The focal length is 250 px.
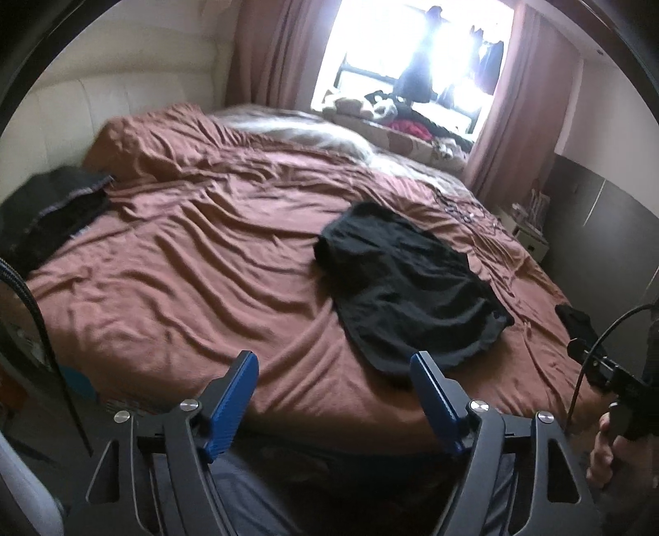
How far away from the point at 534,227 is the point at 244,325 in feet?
6.476

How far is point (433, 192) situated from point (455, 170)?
2.997 feet

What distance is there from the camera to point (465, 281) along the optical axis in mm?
423

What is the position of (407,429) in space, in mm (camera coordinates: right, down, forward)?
(80, 149, 225)

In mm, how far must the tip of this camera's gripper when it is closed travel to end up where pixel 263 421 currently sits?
134

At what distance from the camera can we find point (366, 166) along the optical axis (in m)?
1.005

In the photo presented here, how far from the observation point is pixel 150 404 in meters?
0.192

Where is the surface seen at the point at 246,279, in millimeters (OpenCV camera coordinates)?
(-115, -7, 330)

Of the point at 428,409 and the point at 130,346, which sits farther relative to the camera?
the point at 130,346

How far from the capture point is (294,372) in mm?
241

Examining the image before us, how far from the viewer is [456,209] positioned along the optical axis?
0.872 meters

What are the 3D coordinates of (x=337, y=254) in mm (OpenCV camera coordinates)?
(10, -46, 386)

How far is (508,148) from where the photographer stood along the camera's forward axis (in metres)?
1.286

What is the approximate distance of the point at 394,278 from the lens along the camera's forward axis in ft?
1.315

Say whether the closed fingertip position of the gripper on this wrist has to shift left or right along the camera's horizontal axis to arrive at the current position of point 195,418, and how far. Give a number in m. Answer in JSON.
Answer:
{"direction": "left", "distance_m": 0.043}

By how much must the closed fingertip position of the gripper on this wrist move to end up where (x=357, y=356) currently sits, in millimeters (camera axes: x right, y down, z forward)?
(30, 46, 149)

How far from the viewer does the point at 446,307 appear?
37.6 cm

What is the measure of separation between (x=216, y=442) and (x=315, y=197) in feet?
2.118

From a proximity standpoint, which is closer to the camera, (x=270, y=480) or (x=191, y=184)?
(x=270, y=480)

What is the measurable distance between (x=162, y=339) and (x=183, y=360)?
0.115ft

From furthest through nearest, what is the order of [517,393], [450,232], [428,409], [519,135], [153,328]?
[519,135] → [450,232] → [517,393] → [153,328] → [428,409]

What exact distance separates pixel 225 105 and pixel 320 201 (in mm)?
1374

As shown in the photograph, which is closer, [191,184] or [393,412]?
[393,412]

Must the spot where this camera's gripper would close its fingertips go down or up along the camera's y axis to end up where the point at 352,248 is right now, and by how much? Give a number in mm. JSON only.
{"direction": "up", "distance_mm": 94}

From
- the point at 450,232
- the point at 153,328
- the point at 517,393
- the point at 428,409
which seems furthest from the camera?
the point at 450,232

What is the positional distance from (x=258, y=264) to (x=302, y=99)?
5.091ft

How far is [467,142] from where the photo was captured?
5.104 ft
